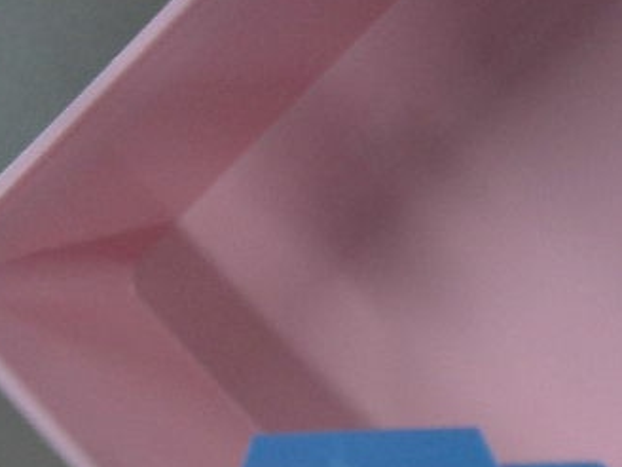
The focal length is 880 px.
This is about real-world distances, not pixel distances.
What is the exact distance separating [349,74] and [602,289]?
105 millimetres

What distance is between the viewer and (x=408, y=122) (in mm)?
282

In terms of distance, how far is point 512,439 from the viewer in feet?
0.883

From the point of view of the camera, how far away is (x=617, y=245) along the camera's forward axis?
27.0cm

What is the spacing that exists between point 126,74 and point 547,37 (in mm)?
145

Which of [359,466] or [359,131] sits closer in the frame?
[359,466]

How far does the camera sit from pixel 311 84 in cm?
28.6

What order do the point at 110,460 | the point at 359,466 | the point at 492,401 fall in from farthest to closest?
the point at 492,401 → the point at 110,460 → the point at 359,466

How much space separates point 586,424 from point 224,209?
5.28 inches

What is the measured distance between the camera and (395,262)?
0.278 m

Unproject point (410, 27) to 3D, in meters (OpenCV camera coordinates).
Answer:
(0.032, -0.065, 0.284)

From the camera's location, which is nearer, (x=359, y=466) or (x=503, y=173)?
(x=359, y=466)

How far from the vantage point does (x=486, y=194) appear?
0.908 ft

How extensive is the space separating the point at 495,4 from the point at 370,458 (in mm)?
201

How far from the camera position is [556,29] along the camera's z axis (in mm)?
278

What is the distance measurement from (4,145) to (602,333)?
8.02 inches

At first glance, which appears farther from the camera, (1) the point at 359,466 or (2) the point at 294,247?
(2) the point at 294,247

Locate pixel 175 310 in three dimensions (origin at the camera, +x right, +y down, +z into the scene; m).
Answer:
(-0.044, 0.025, 0.288)

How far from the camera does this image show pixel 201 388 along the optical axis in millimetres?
281

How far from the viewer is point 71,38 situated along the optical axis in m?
0.301

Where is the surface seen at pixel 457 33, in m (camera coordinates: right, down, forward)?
(0.047, -0.063, 0.282)

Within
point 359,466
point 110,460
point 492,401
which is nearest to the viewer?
point 359,466
